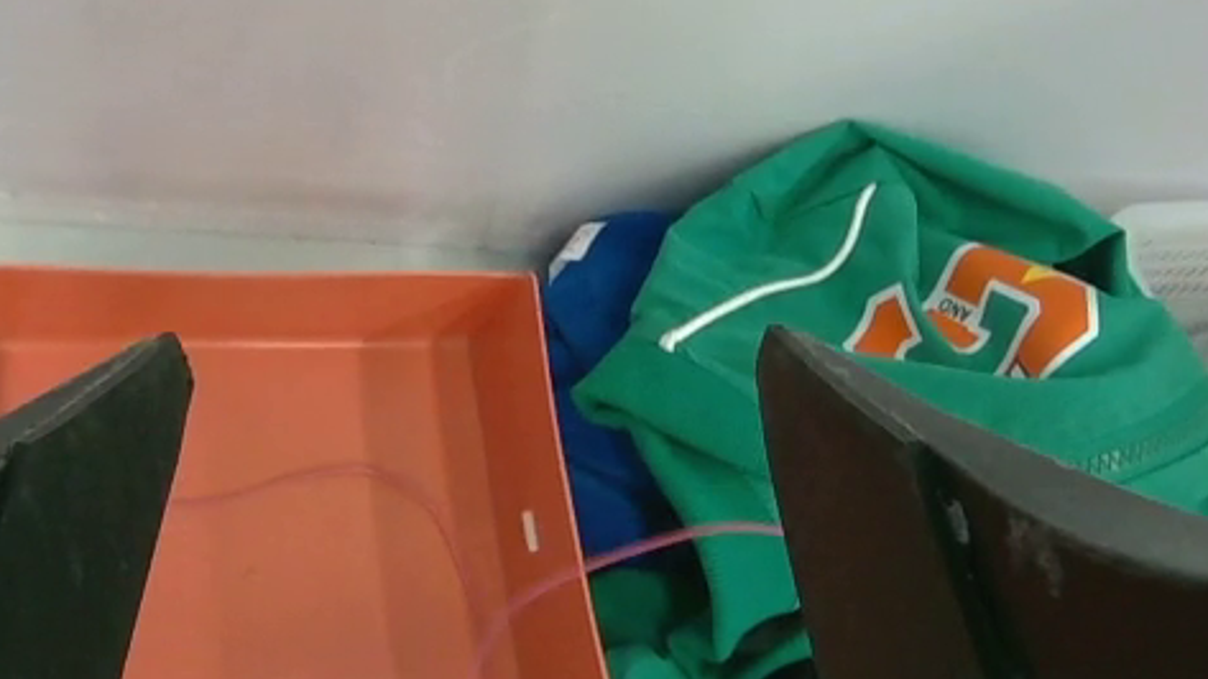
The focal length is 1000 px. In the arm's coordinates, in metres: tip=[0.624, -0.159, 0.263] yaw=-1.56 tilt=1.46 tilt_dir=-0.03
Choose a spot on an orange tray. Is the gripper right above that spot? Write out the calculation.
Orange tray: at (305, 639)
Where the gripper would land: (233, 650)
Offset right in the image: about 0.025 m
Offset up in the image: about 0.005 m
Image right, in the arm's axes = (cos(yaw), sin(yaw)) = (cos(-1.56), sin(-1.56)) = (0.011, -1.000)
Image up, in the arm's axes = (-sin(yaw), cos(yaw)) = (1.000, 0.011)
Move = offset right * image right + offset up * image up = 0.025 * (0.011, -1.000) + 0.005 * (1.000, 0.011) = (0.005, -0.025) m
Goal = tip + move = (0.624, -0.159) + (0.005, -0.025) = (0.629, -0.184) m
Distance to move = sqrt(0.005^2 + (-0.025)^2) = 0.025 m
Lined up (within 0.02 m)? 0.025 >= 0.02, so no
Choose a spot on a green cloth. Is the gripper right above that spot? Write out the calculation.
Green cloth: at (851, 241)
Where the gripper would land: (233, 650)
Offset right in the image: about 0.212 m
Offset up in the image: about 0.149 m
Image right, in the arm's axes = (cos(yaw), sin(yaw)) = (cos(-1.56), sin(-1.56)) = (0.011, -1.000)
Image up, in the arm's axes = (-sin(yaw), cos(yaw)) = (1.000, 0.011)
Move = offset right * image right + offset up * image up = 0.212 * (0.011, -1.000) + 0.149 * (1.000, 0.011) = (0.151, -0.210) m
Goal = tip + move = (0.624, -0.159) + (0.151, -0.210) = (0.775, -0.369) m
Distance to move = sqrt(0.151^2 + (-0.210)^2) = 0.259 m
Lined up (within 0.02 m)? 0.259 >= 0.02, so no
